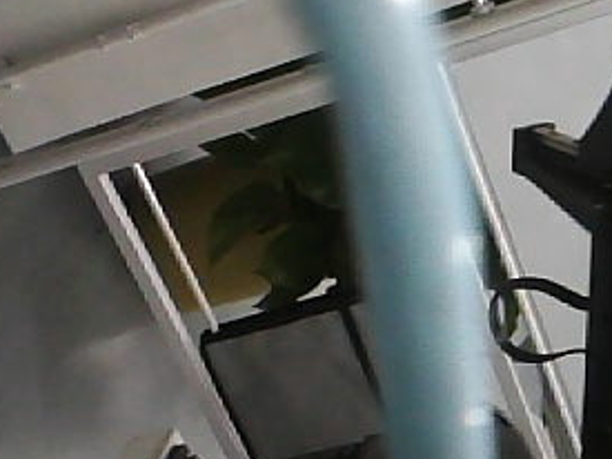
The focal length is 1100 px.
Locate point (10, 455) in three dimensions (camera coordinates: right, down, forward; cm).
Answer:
(-36.2, 27.9, 142.0)

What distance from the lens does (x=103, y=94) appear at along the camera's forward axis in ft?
4.195

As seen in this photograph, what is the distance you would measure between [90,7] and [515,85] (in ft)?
1.588

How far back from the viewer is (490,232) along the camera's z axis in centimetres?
111.8

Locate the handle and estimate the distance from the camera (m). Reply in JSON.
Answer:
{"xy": [388, 188], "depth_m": 0.055}

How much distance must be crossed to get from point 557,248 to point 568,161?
71.3 centimetres

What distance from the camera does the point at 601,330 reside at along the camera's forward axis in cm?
40.3

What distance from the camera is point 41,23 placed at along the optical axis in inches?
49.06

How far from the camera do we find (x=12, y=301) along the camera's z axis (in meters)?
1.490

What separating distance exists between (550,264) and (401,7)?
1090 mm

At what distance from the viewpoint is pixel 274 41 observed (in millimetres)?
1239

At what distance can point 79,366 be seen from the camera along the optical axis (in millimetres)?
1591

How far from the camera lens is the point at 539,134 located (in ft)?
1.449

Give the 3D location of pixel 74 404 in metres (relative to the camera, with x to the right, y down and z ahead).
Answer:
(-0.315, 0.240, 1.566)
